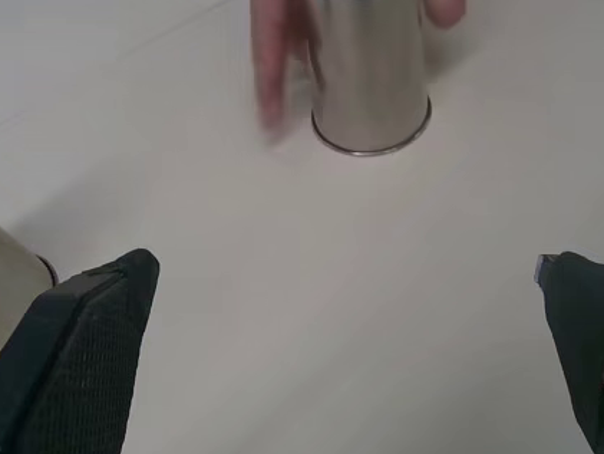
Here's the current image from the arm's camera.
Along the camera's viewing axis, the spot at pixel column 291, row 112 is 294 millimetres out.
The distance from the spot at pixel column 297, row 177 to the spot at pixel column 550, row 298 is 183 millimetres.
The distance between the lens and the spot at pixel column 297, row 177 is 269 millimetres.
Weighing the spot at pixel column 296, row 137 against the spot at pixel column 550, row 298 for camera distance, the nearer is the spot at pixel column 550, row 298.
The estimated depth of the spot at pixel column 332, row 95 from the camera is 253 millimetres.
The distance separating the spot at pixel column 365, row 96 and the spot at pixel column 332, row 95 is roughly 15 millimetres.
